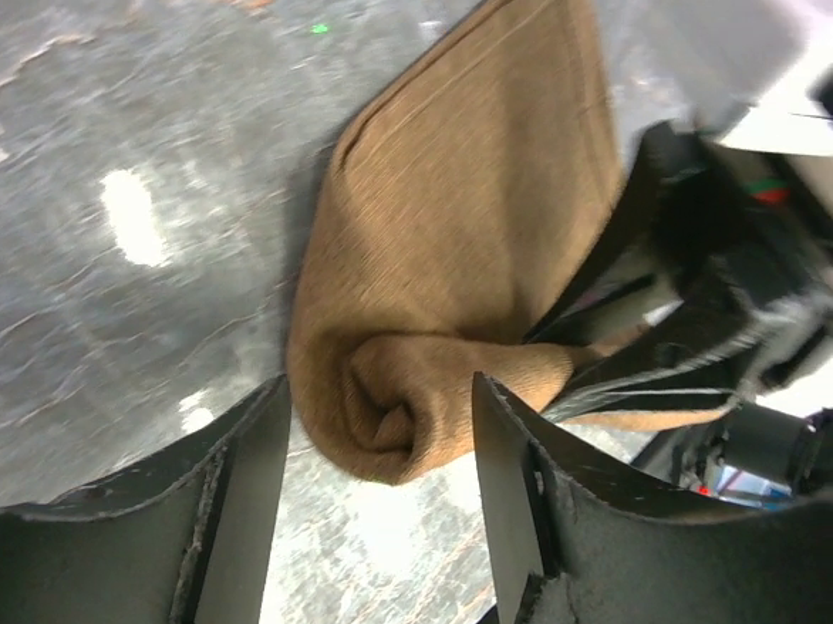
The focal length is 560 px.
the brown cloth near column 471, row 186 side-to-side offset	Right 3.4 centimeters.
tool tip to the brown cloth near column 471, row 186 along axis	9.1 centimeters.
